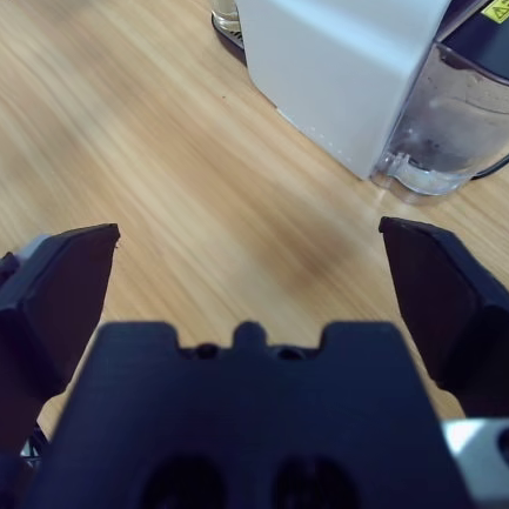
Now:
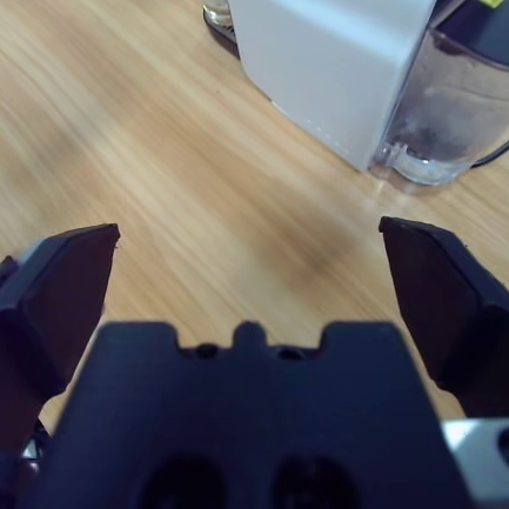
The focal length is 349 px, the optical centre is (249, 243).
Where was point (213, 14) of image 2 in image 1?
[221, 20]
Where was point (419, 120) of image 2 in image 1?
[422, 131]
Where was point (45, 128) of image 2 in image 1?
[50, 126]
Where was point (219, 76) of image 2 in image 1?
[225, 81]
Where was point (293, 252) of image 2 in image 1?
[293, 256]
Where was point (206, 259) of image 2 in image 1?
[206, 261]
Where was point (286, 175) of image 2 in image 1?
[288, 181]
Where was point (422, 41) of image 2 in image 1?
[428, 54]
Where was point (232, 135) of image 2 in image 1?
[236, 139]
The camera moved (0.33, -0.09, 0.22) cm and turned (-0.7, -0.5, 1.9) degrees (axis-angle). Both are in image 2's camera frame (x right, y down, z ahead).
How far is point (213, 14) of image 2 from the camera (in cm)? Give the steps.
In image 1: (221, 20)
Lens distortion: small
With the camera's turn undone = (221, 20) rotated by (0.7, 0.5, -1.9) degrees = (216, 15)
Disparity in x = 216 - 213 = 3 px, too small to triangulate
Depth ≈ 37.5 cm
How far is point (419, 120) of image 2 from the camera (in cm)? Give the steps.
In image 1: (422, 131)
Lens distortion: small
With the camera's turn undone = (422, 131) rotated by (0.7, 0.5, -1.9) degrees = (423, 120)
Disparity in x = 423 - 419 = 4 px, too small to triangulate
Depth ≈ 23.8 cm
